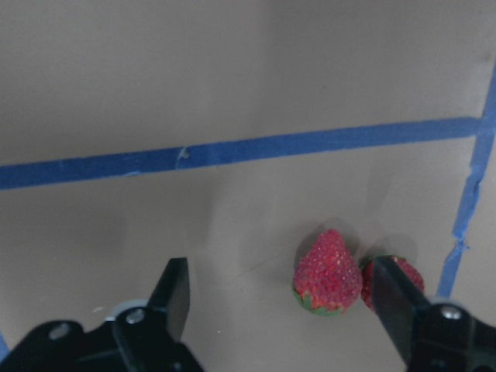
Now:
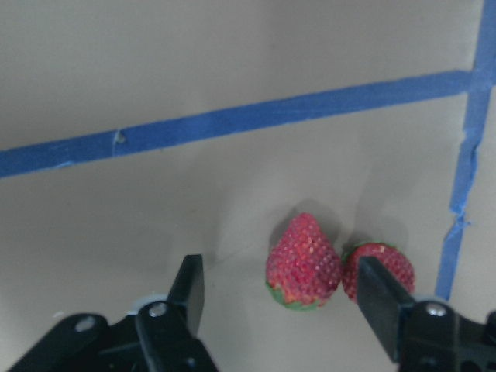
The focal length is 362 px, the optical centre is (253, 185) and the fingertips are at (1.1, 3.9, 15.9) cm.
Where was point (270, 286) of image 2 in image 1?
[297, 293]
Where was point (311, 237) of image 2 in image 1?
[338, 251]
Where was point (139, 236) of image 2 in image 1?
[183, 242]
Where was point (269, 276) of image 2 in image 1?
[298, 283]
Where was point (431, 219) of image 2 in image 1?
[436, 241]
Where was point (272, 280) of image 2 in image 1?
[300, 287]
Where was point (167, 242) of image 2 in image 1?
[207, 249]
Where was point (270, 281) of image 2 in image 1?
[298, 288]
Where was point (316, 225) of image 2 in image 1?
[342, 241]
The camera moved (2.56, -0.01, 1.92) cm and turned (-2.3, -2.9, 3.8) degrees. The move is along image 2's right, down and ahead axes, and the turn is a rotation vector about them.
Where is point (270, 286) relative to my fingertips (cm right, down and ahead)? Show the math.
Match in image 1: (297, 293)
Lens distortion: small
Corrected for the turn = (297, 293) rotated by (2.3, 2.9, -3.8) degrees = (322, 274)
Parallax in x = 322 − 270 = 52 px
Pixels from centre = 322 − 253 = 69 px
Depth = (focal length × move right − pixels from centre × move ahead) ÷ parallax = (362 × 2.56 − 69 × 1.92) ÷ 52 = (926.72 − 132.48) ÷ 52 = 794.24 ÷ 52 = 15.3 cm
Right of the camera = (x − centre x) × depth ÷ focal length = (270 − 253) × 15.3 ÷ 362 = 0.7 cm
Down from the camera = (y − centre y) × depth ÷ focal length = (286 − 185) × 15.3 ÷ 362 = 4.3 cm
Offset = (right, down, depth) − fingertips = (0.7, 4.3, 15.3) − (1.1, 3.9, 15.9) = (-0.4, 0.4, -0.6) cm
Would closing now pinch that exact spot? yes
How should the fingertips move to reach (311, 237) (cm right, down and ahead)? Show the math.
Match in image 1: (338, 251)
Lens distortion: small
Corrected for the turn = (338, 251) rotated by (2.3, 2.9, -3.8) degrees = (361, 230)
Parallax in x = 361 − 311 = 50 px
Pixels from centre = 361 − 253 = 108 px
Depth = (focal length × move right − pixels from centre × move ahead) ÷ parallax = (362 × 2.56 − 108 × 1.92) ÷ 50 = (926.72 − 207.36) ÷ 50 = 719.36 ÷ 50 = 14.4 cm
Right of the camera = (x − centre x) × depth ÷ focal length = (311 − 253) × 14.4 ÷ 362 = 2.3 cm
Down from the camera = (y − centre y) × depth ÷ focal length = (237 − 185) × 14.4 ÷ 362 = 2.1 cm
Offset = (right, down, depth) − fingertips = (2.3, 2.1, 14.4) − (1.1, 3.9, 15.9) = (1.2, -1.8, -1.5) cm
Would closing now pinch that exact spot? no
